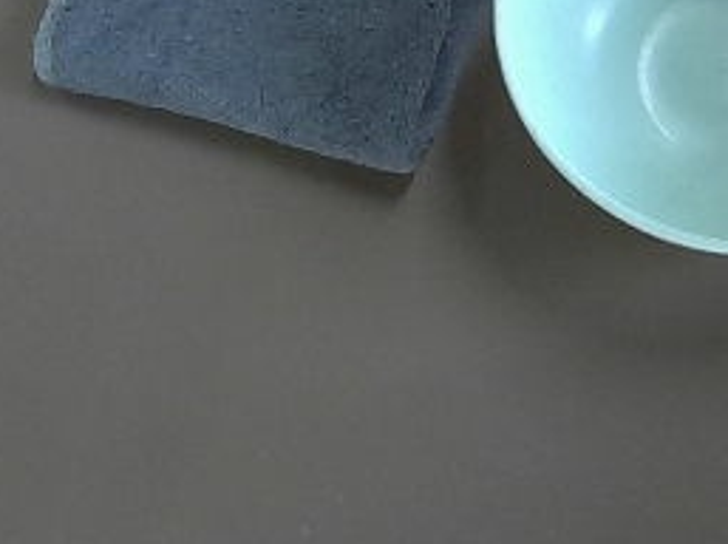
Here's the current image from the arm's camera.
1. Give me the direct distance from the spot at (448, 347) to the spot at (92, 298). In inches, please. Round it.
That's roughly 4in.
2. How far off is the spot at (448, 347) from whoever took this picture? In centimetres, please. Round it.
The depth is 38cm.
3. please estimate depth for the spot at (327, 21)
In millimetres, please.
Approximately 398mm.
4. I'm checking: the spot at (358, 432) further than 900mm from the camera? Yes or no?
No
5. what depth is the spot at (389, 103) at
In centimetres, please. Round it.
I'd estimate 39cm.
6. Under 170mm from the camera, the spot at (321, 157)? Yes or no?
No
